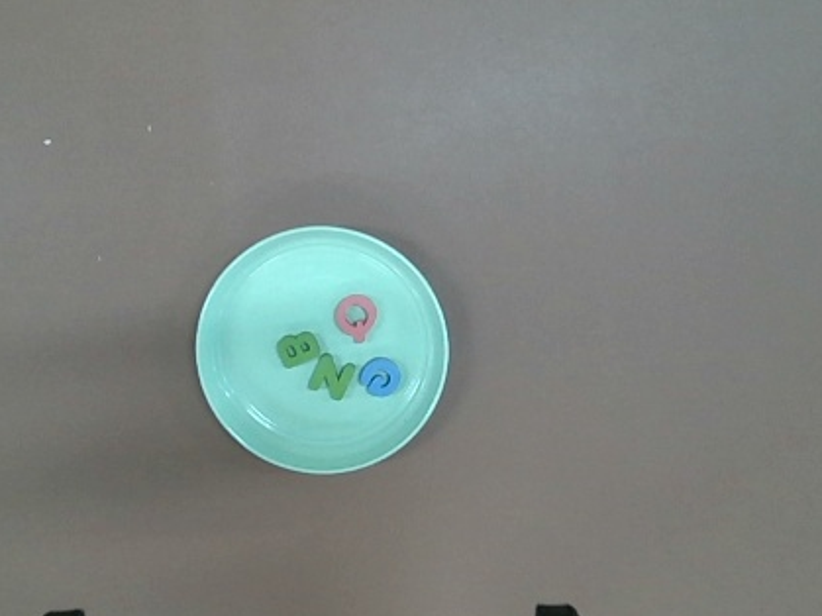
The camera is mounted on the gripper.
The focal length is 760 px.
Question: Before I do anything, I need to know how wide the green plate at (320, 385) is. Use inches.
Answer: 7.8 in

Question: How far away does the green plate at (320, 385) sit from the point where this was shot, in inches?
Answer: 24.4 in

